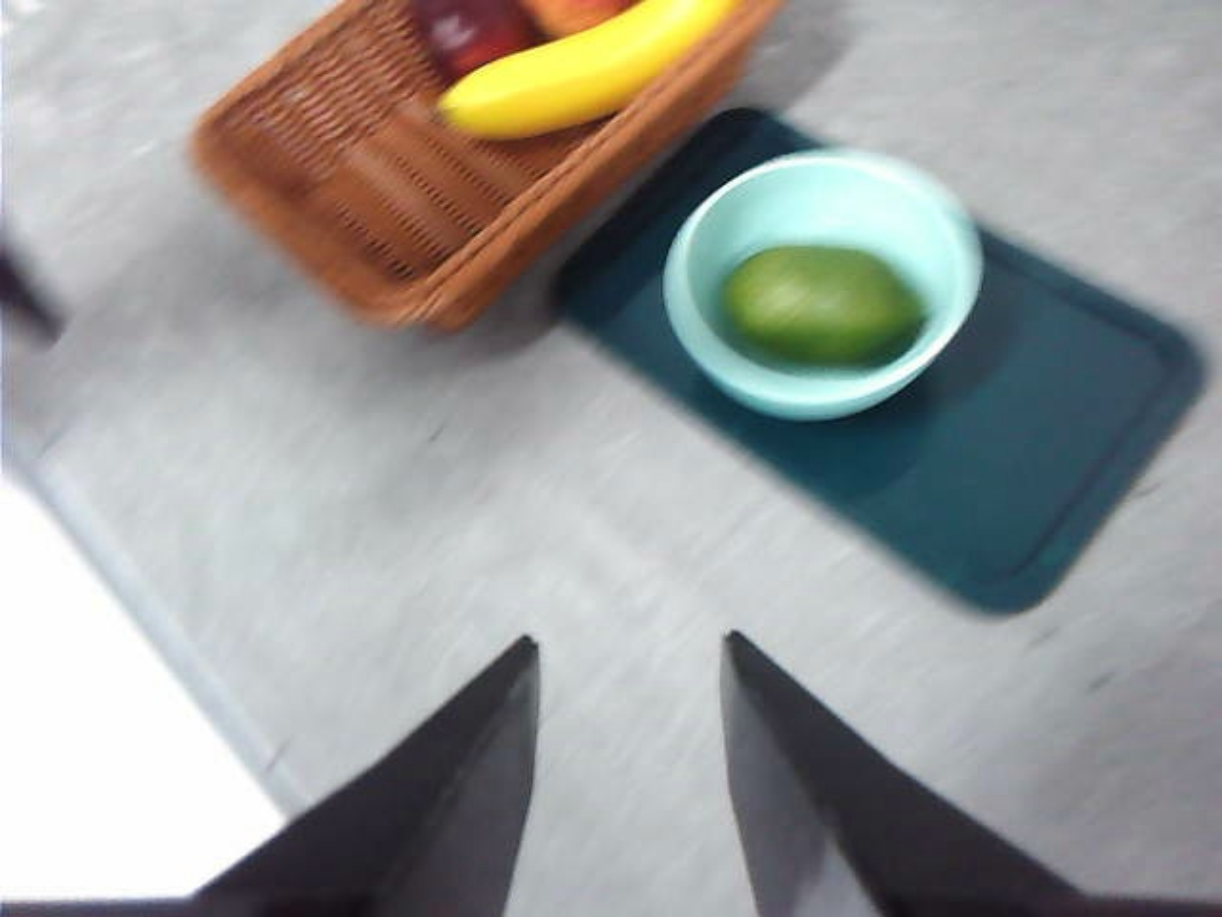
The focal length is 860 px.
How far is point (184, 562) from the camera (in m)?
0.41
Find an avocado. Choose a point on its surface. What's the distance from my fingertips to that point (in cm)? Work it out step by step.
Where the fingertips would meet: at (632, 662), depth ≈ 12.3 cm
Avocado: at (821, 304), depth ≈ 35.1 cm
Forward = object depth - fingertip depth = 35.1 - 12.3 = 22.8 cm
Right of the fingertips ≈ 7.9 cm
Down from the fingertips ≈ -9.1 cm
Total distance = √(forward² + right² + down²) = √(22.8² + 7.9² + (-9.1)²) = 25.8 cm
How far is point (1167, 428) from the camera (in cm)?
35.5
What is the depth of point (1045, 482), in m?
0.35
